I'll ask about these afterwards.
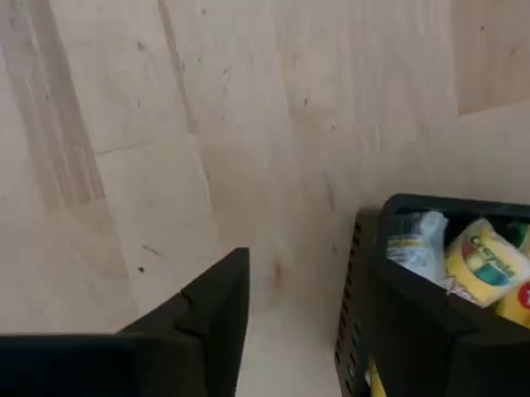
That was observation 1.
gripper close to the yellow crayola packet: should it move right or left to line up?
Right.
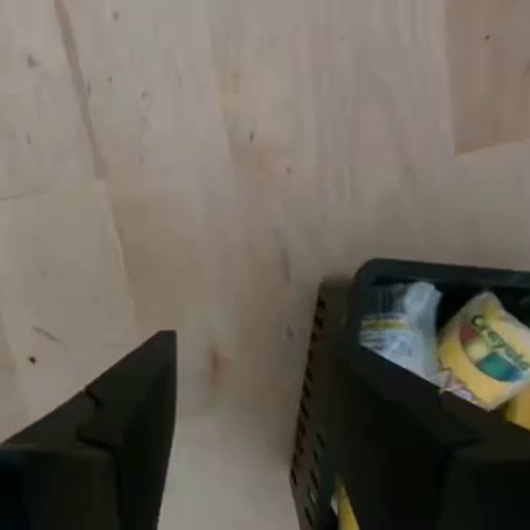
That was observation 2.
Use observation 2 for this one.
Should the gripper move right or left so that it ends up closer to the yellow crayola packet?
Right.
